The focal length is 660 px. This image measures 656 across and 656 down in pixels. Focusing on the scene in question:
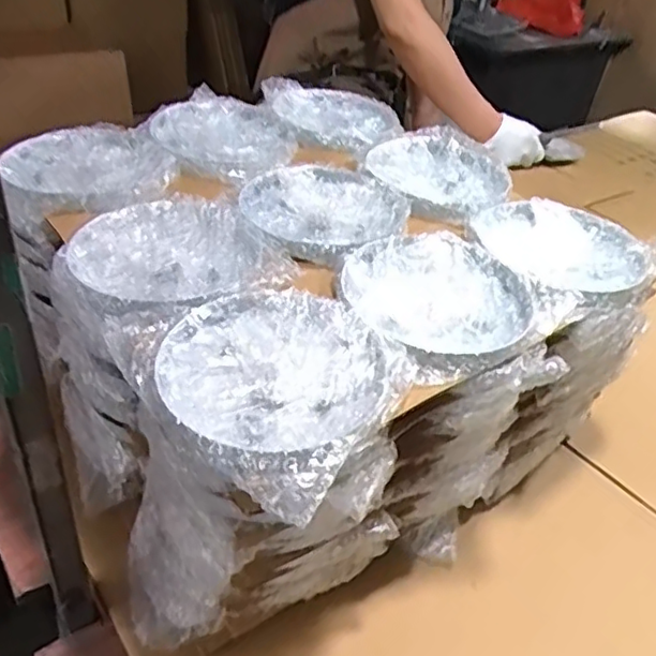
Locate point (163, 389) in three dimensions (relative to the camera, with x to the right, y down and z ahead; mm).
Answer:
(-93, 35, 370)

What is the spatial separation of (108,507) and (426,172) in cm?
40.8

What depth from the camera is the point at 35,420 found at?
339 millimetres

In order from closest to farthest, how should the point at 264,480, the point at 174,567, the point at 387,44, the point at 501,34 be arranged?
1. the point at 264,480
2. the point at 174,567
3. the point at 387,44
4. the point at 501,34

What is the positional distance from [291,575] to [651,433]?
1.329 ft

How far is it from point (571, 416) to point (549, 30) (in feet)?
4.789

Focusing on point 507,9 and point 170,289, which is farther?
point 507,9

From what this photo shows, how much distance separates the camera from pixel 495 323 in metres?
0.462

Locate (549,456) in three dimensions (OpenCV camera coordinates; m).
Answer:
(0.206, 0.119, 0.611)

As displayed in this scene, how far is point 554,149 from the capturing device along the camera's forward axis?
110.7cm

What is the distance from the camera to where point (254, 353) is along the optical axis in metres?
0.413

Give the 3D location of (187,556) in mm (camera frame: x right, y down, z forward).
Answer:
(-86, 140, 401)

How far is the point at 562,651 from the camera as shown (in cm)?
46.8

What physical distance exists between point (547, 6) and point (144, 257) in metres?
1.613

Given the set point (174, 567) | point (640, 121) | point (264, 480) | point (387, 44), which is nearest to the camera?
point (264, 480)

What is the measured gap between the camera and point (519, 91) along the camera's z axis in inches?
68.24

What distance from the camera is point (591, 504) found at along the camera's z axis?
57.6cm

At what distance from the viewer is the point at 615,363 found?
0.550m

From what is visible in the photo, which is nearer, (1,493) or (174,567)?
(174,567)

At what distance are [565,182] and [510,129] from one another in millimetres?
126

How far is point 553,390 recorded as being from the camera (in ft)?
1.681

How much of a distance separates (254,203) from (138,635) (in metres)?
0.329

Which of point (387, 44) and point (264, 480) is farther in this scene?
point (387, 44)
